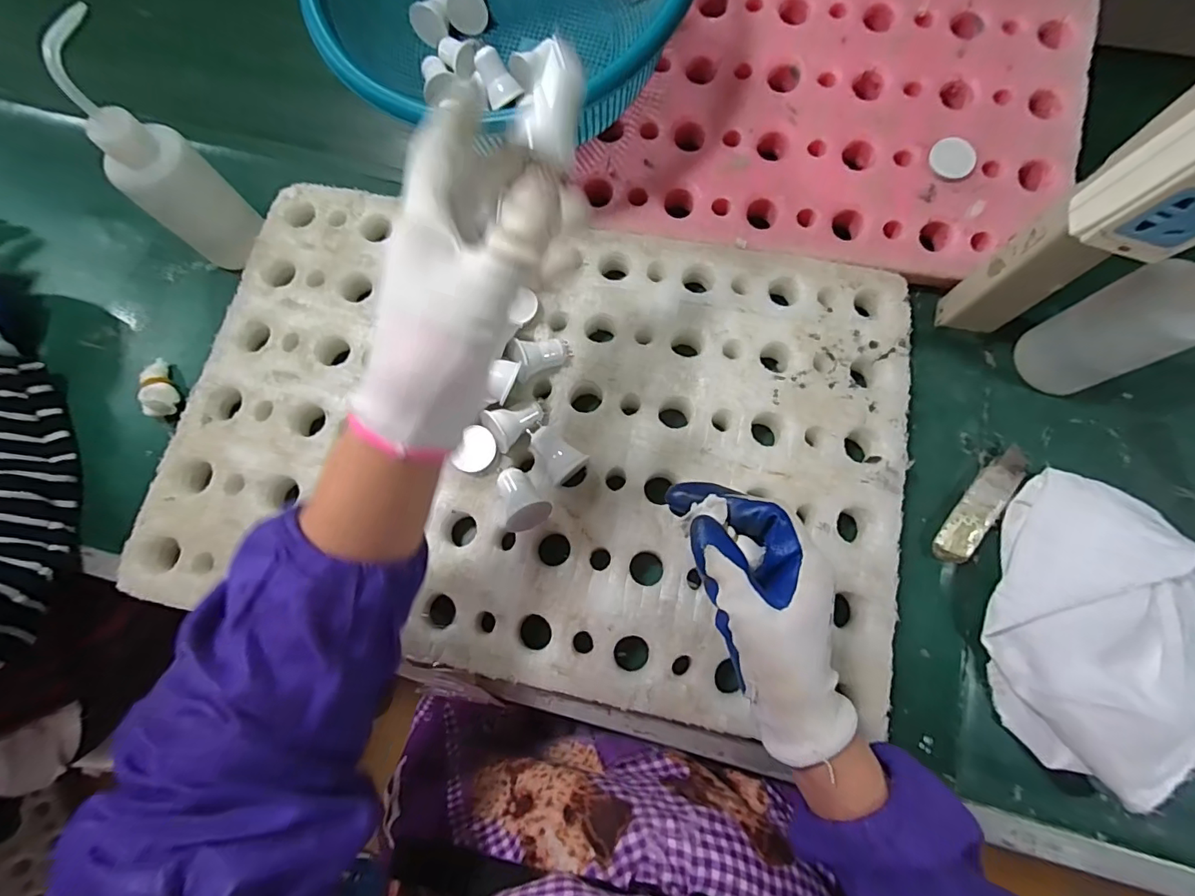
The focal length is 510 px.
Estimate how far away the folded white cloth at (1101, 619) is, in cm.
35.2
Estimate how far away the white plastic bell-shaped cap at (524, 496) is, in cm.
36.4
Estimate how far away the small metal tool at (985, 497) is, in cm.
39.6
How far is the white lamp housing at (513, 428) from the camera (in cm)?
38.2
